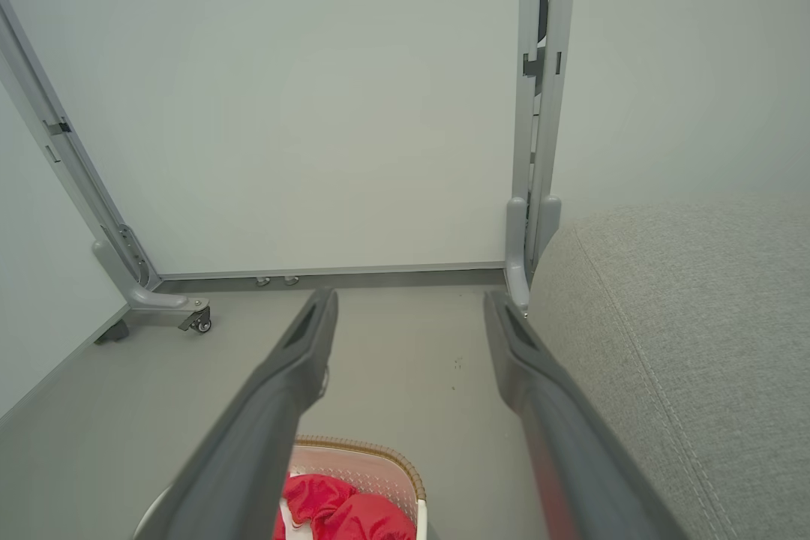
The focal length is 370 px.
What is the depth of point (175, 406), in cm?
72.9
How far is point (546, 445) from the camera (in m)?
0.067
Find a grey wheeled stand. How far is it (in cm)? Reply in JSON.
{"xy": [145, 301], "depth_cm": 88.5}
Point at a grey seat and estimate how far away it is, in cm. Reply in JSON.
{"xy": [705, 301], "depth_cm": 29.6}
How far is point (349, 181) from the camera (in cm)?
79.9
